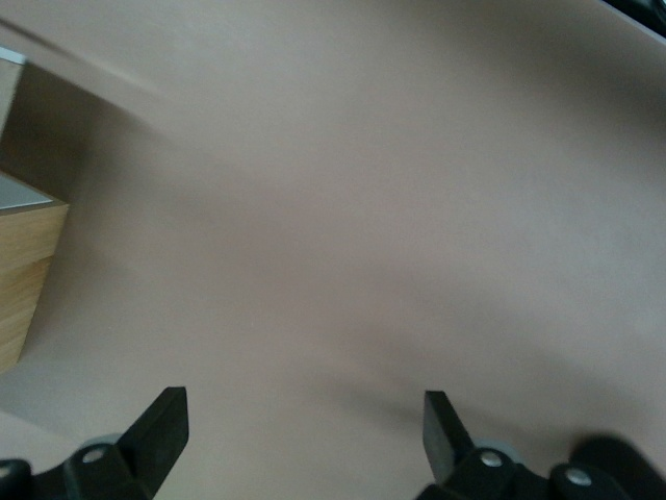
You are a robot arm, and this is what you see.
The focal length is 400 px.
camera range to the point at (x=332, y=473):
58.3 cm
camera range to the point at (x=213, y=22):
44.8 cm
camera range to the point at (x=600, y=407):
53.9 cm
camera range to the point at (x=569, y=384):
53.3 cm
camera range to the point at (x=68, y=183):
50.0 cm
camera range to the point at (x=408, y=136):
46.8 cm
